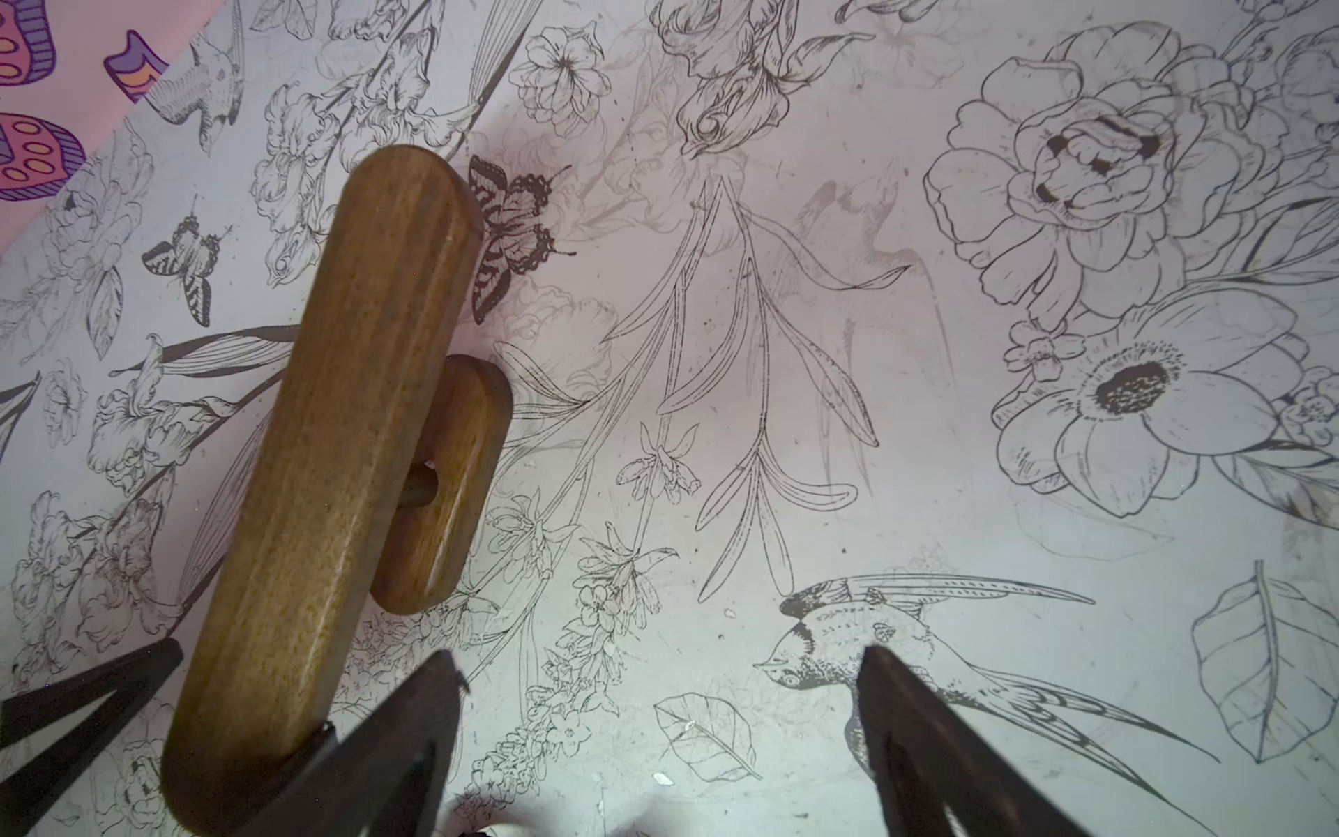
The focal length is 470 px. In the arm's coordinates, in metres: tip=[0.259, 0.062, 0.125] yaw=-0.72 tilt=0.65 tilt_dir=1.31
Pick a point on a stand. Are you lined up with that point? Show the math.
Stand: at (341, 434)
Going straight down, the gripper lands at: (746, 566)
Offset right in the image ~ -0.129 m
Offset up in the image ~ 0.048 m
Image right, in the arm's axes = (cos(yaw), sin(yaw)) = (cos(-0.72), sin(-0.72)) = (0.752, -0.659)
Image up, in the arm's axes = (-sin(yaw), cos(yaw)) = (0.659, 0.752)
Move = offset right * image right + offset up * image up = -0.129 * (0.752, -0.659) + 0.048 * (0.659, 0.752) = (-0.065, 0.121) m
New position = tip + move = (0.259, 0.062) + (-0.065, 0.121) = (0.194, 0.183) m
Length of the move = sqrt((-0.065)**2 + 0.121**2) = 0.137 m
Lined up (within 0.02 m)? 0.137 >= 0.02, so no
